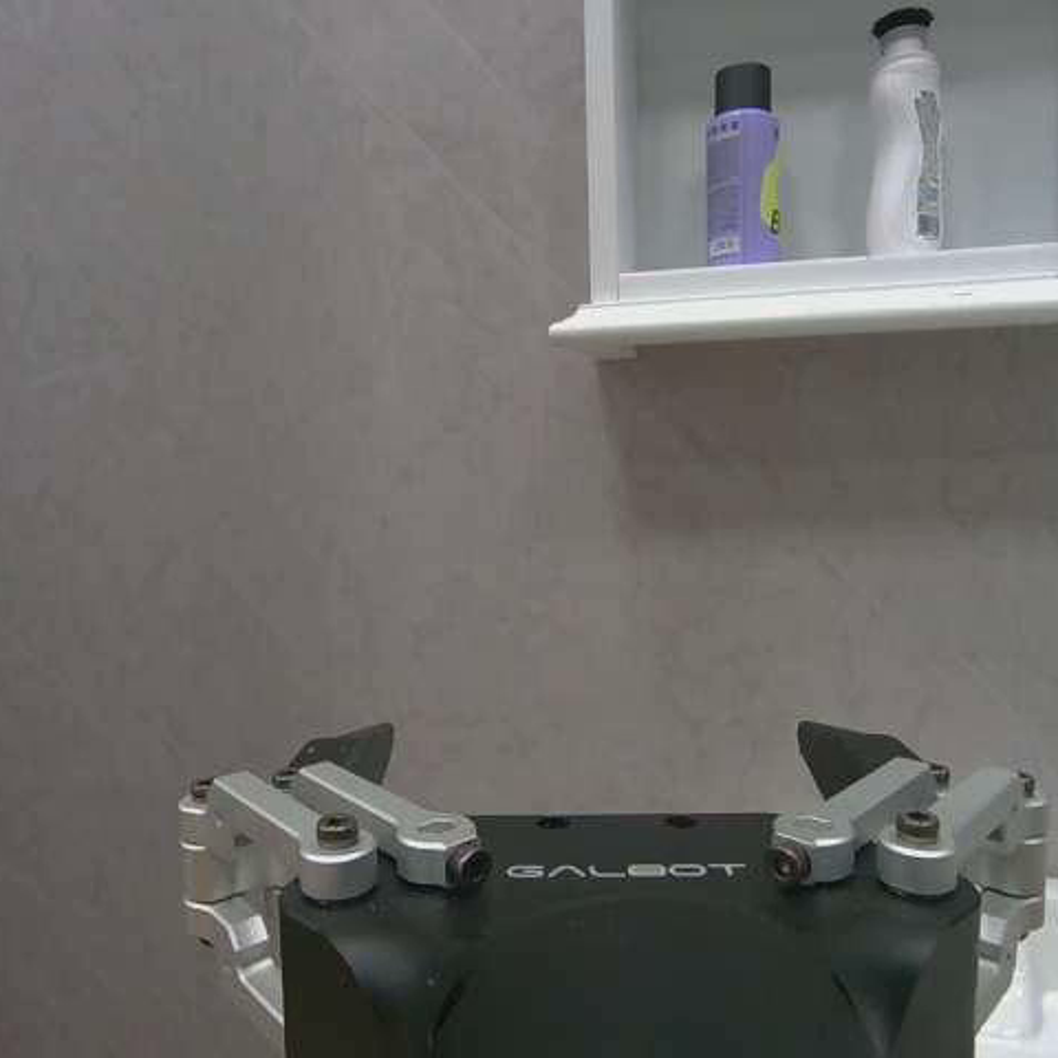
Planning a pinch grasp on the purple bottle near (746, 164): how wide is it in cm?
Something like 3.4 cm.
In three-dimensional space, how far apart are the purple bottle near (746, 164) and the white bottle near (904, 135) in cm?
7.9 cm
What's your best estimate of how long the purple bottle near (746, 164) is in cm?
Probably 10.1 cm.
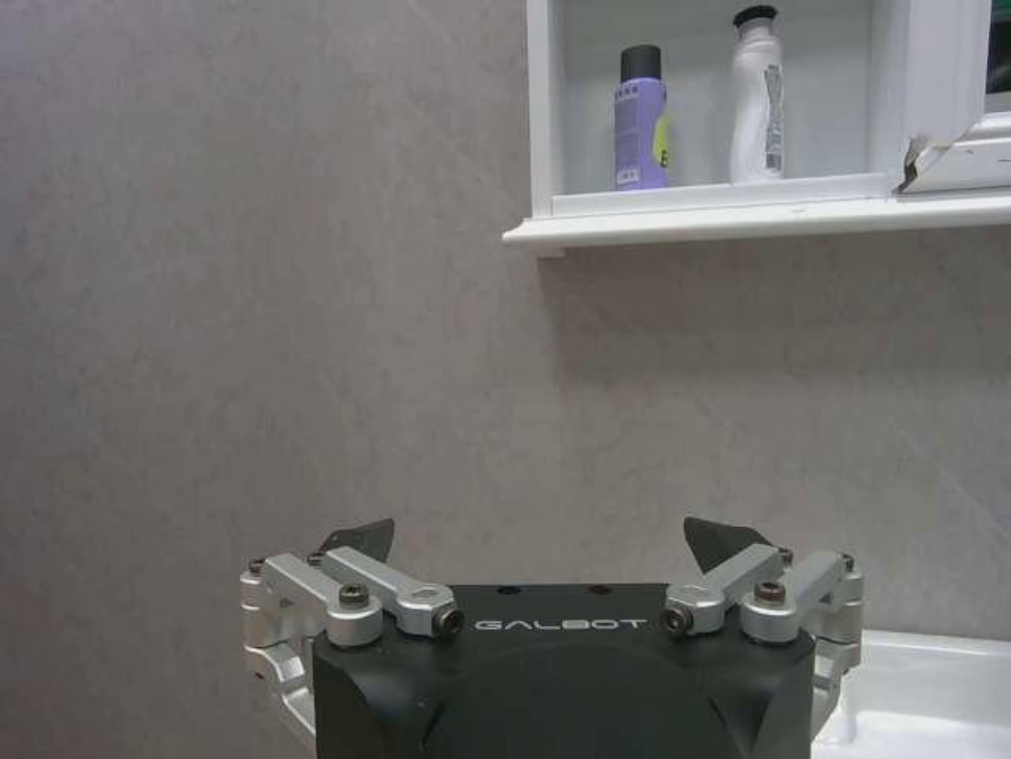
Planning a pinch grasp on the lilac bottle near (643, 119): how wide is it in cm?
Something like 3.4 cm.
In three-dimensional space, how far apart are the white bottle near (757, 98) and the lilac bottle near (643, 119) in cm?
7.9 cm
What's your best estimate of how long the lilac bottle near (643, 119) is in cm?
Probably 10.0 cm.
